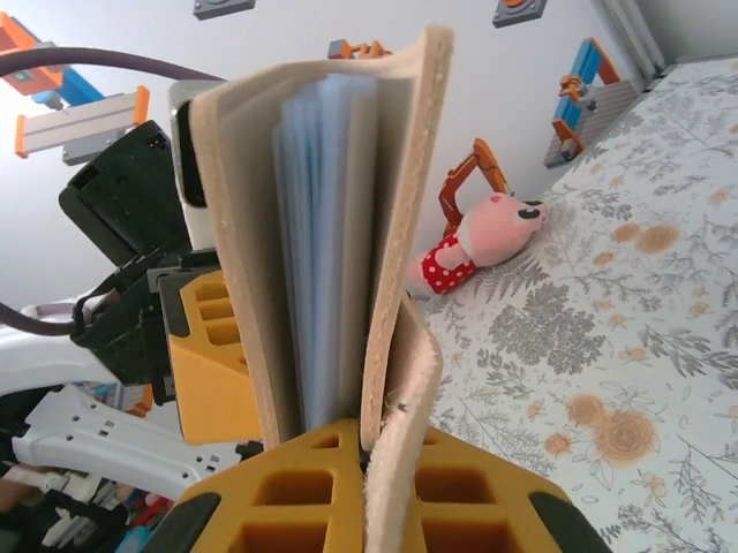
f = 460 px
the depth at the surface at (498, 88)? Reply in plain English. The distance between the lens and the surface at (498, 88) is 27.6 in.
the depth at the surface at (315, 113)? Reply in plain English. The distance between the lens and the surface at (315, 113) is 2.9 in.
the depth at the surface at (351, 161)? Reply in plain English. The distance between the lens and the surface at (351, 161) is 2.9 in.
the depth at the surface at (713, 186)? Reply in plain English. The distance between the lens and the surface at (713, 186) is 18.3 in.
the depth at the surface at (73, 137)? Reply in plain English. The distance between the lens and the surface at (73, 137) is 23.8 in.
the depth at the surface at (376, 248)? Reply in plain English. The distance between the lens and the surface at (376, 248) is 3.1 in.
Distance of the surface at (713, 186) relative to the surface at (2, 209)? Reply in plain English. The direct distance between the surface at (2, 209) and the surface at (713, 186) works out to 34.2 in.
